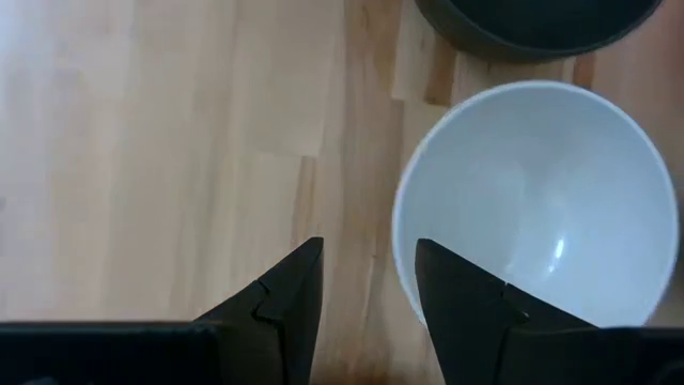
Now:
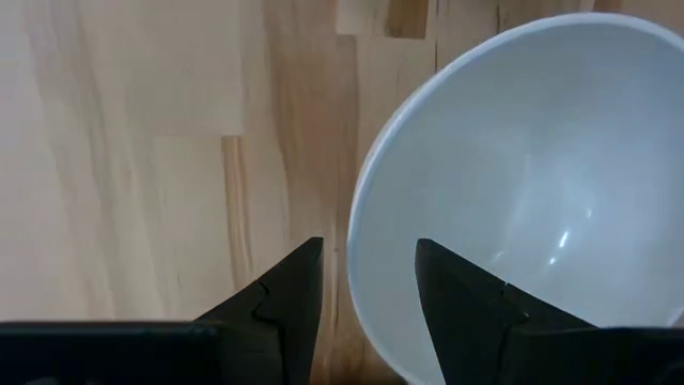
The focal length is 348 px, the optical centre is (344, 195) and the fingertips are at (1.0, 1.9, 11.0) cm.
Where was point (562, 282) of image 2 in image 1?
[559, 287]
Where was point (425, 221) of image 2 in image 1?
[448, 232]
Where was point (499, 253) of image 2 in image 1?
[509, 265]
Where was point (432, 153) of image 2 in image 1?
[454, 179]
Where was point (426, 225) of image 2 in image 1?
[449, 235]
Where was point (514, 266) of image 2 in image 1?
[518, 274]
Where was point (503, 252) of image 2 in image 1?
[512, 264]
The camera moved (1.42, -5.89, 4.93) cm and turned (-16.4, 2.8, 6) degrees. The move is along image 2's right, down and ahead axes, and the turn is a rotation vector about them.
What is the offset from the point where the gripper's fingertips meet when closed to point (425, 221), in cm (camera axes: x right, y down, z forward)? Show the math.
Match in image 1: (448, 232)
Lens distortion: small
Without the rotation = (448, 232) rotated by (16.4, -2.8, -6) degrees = (429, 122)
Shift in y = 122 - 221 = -99 px
Pixels from centre = 122 - 195 = -73 px
Depth = (focal length * move down - pixels from centre * move ahead) / shift = (348 * (-5.89) - (-73) * 4.93) / (-99) = (-2049.72 - (-359.89)) / (-99) = -1689.83 / (-99) = 17.1 cm
Right of the camera = (x - centre x) * depth / focal length = (425 - 344) * 17.1 / 348 = 4.0 cm
Down from the camera = (y - centre y) * depth / focal length = (221 - 195) * 17.1 / 348 = 1.3 cm
Offset = (right, down, depth) - fingertips = (4.0, 1.3, 17.1) - (1.0, 1.9, 11.0) = (3.0, -0.6, 6.1) cm
Between the fingers? no
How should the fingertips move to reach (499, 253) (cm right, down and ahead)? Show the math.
Match in image 1: (509, 265)
Lens distortion: small
Without the rotation = (509, 265) rotated by (16.4, -2.8, -6) degrees = (488, 148)
Shift in y = 148 - 253 = -105 px
Pixels from centre = 148 - 195 = -47 px
Depth = (focal length * move down - pixels from centre * move ahead) / shift = (348 * (-5.89) - (-47) * 4.93) / (-105) = (-2049.72 - (-231.71)) / (-105) = -1818.01 / (-105) = 17.3 cm
Right of the camera = (x - centre x) * depth / focal length = (499 - 344) * 17.3 / 348 = 7.7 cm
Down from the camera = (y - centre y) * depth / focal length = (253 - 195) * 17.3 / 348 = 2.9 cm
Offset = (right, down, depth) - fingertips = (7.7, 2.9, 17.3) - (1.0, 1.9, 11.0) = (6.7, 1.0, 6.3) cm
Between the fingers? no
